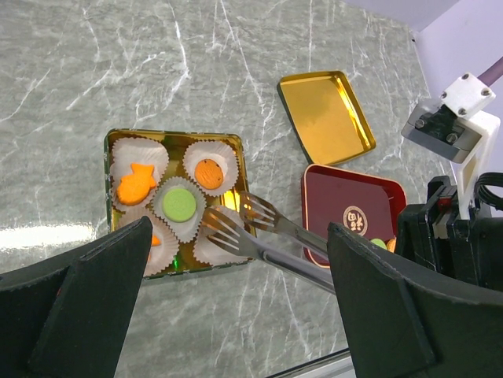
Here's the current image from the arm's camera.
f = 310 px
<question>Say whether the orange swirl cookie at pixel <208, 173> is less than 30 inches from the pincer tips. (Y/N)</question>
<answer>Y.</answer>
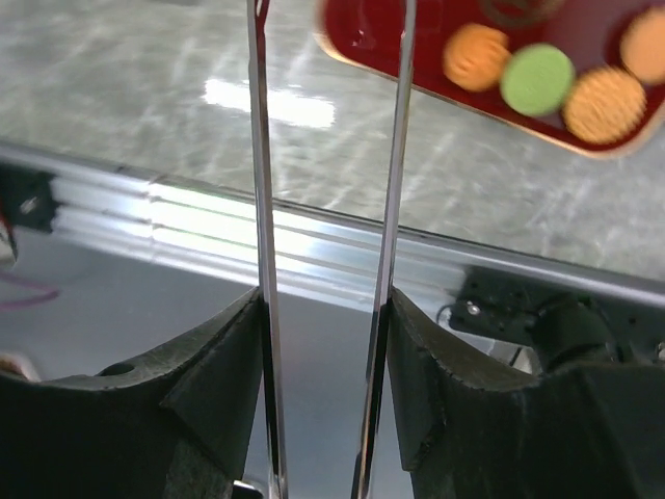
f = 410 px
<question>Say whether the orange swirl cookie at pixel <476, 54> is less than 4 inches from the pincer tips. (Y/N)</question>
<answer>N.</answer>
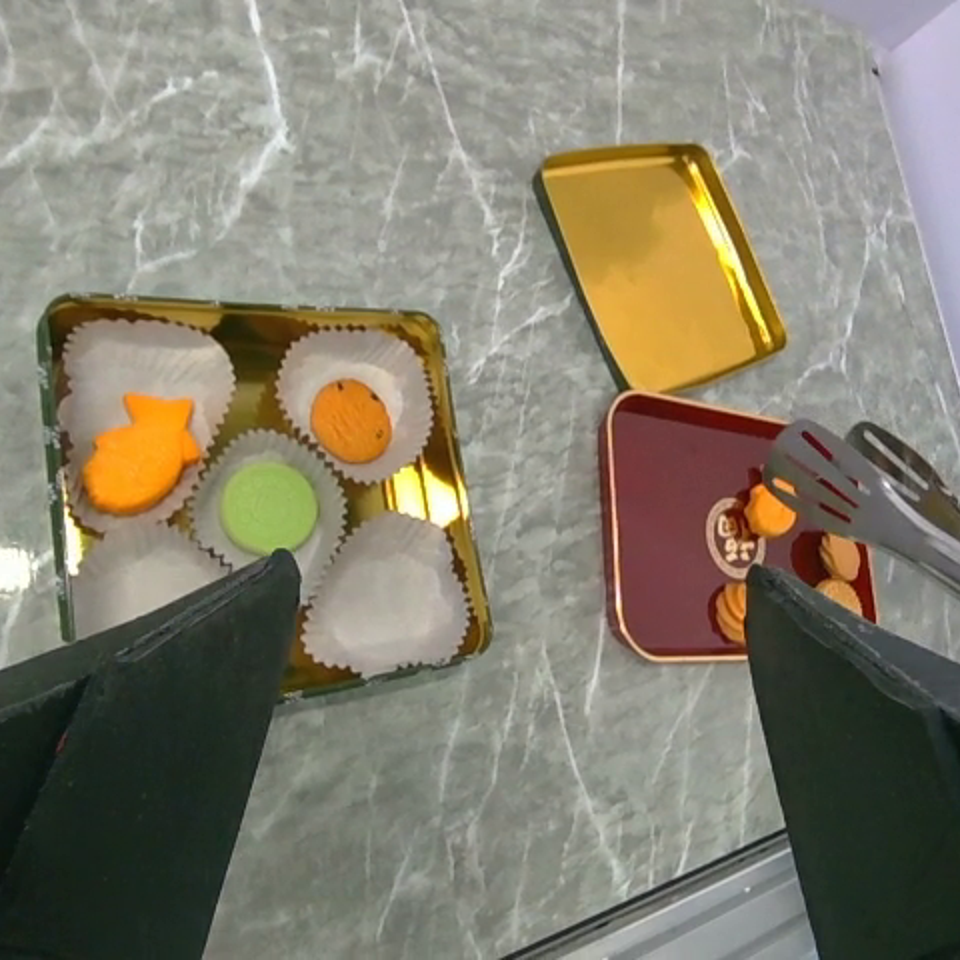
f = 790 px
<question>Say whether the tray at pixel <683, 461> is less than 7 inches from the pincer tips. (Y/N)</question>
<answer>N.</answer>
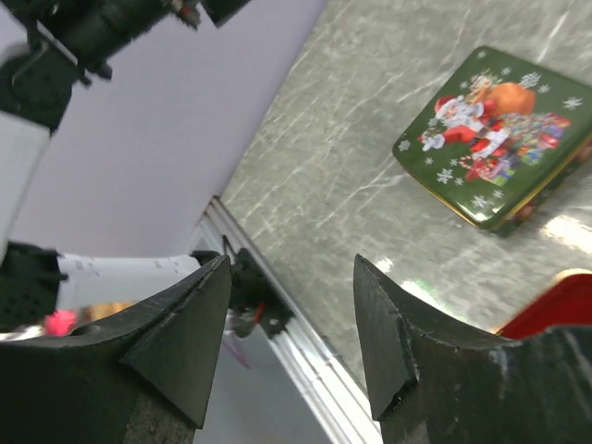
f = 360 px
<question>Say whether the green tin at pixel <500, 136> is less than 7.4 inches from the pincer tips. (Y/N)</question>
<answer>N.</answer>
